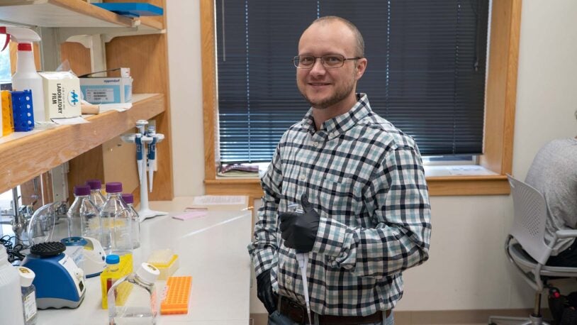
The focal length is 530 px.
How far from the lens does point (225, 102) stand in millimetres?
3184

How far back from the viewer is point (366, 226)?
1.56 m

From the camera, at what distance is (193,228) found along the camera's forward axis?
2408mm

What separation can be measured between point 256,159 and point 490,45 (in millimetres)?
1562

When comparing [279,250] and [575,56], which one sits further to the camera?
[575,56]

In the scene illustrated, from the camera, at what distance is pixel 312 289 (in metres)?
1.58

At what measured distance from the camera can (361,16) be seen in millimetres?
3137

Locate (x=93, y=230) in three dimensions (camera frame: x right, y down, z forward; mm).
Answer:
(-711, 249, 1947)

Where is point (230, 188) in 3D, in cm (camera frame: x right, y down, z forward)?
(-33, 15, 309)

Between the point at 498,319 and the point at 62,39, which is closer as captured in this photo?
the point at 62,39

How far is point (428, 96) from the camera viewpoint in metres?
3.23

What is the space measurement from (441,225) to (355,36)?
1.86 metres

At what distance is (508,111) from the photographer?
10.1 feet

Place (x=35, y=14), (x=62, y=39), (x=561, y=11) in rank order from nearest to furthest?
1. (x=35, y=14)
2. (x=62, y=39)
3. (x=561, y=11)

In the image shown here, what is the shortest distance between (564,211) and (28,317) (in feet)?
8.21

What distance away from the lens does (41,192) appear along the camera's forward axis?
6.67ft

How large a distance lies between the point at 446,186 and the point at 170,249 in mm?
1760

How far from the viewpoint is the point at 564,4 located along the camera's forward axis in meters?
3.02

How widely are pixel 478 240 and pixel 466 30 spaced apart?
4.10ft

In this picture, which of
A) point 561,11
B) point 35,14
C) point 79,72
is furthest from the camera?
point 561,11

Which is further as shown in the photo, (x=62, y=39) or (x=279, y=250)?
(x=62, y=39)

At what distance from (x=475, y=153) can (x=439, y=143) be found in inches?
9.7

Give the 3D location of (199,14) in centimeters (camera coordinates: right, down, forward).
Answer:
(-49, -82, 296)
